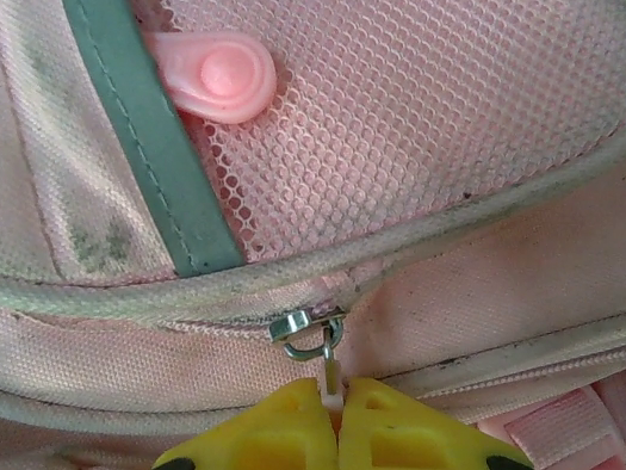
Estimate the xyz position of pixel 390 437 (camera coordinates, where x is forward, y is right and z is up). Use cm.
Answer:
(7.0, 1.2, -3.0)

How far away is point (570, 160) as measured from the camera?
0.257 feet

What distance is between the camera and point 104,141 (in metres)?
0.08

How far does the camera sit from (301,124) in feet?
0.26

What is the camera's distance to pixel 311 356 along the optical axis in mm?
86

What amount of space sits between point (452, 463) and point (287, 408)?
28mm

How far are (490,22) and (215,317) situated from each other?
70 mm

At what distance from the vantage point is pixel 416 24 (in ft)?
0.27

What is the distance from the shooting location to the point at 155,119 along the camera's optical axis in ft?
0.25

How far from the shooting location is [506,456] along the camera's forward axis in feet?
0.20

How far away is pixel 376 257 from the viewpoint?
77 millimetres

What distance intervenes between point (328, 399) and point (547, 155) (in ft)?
0.18

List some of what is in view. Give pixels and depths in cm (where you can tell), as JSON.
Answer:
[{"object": "mesh pocket", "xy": [422, 73]}, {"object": "metal slider", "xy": [309, 329], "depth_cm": 8.3}]

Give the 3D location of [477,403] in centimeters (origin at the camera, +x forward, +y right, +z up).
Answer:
(10.2, 3.6, -3.7)

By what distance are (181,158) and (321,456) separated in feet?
0.16
